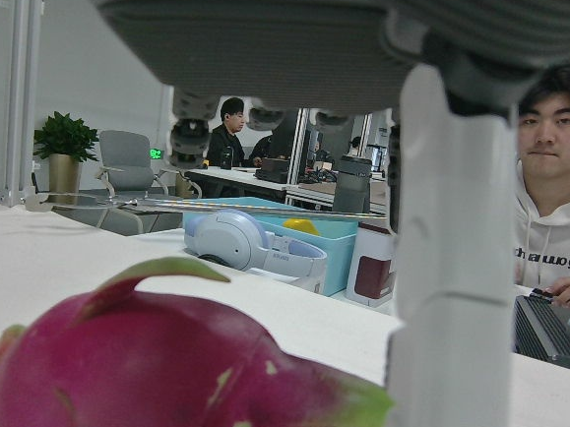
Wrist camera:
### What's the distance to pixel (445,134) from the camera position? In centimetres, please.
6.7 cm

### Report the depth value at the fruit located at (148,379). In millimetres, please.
124 mm

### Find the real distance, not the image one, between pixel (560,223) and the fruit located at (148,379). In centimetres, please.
112.7 cm

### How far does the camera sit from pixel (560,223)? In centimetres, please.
103.3 cm

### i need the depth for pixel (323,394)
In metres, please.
0.138 m

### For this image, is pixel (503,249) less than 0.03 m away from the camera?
no

